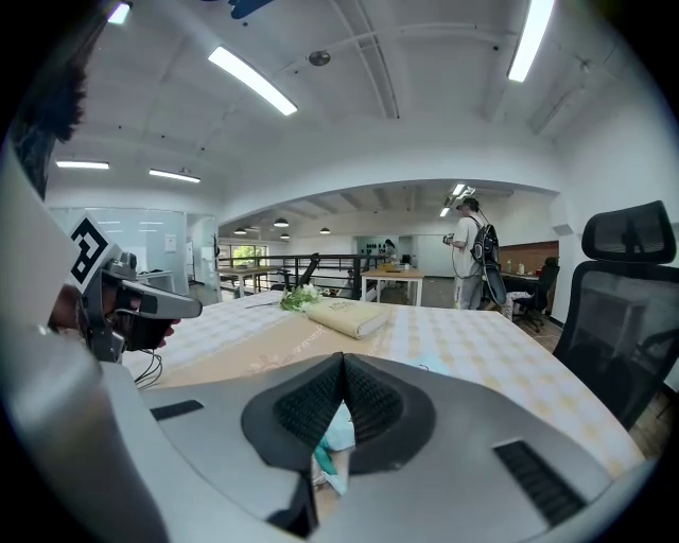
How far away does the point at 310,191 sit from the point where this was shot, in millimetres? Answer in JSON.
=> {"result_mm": 2924}
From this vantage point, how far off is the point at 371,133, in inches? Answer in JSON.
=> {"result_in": 91.0}
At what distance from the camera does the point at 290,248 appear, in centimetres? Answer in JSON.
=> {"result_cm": 570.2}
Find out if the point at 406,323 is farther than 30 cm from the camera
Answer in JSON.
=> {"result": true}
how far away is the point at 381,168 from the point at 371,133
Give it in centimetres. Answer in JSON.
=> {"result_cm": 77.3}
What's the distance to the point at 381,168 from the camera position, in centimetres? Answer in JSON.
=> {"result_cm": 236.8}
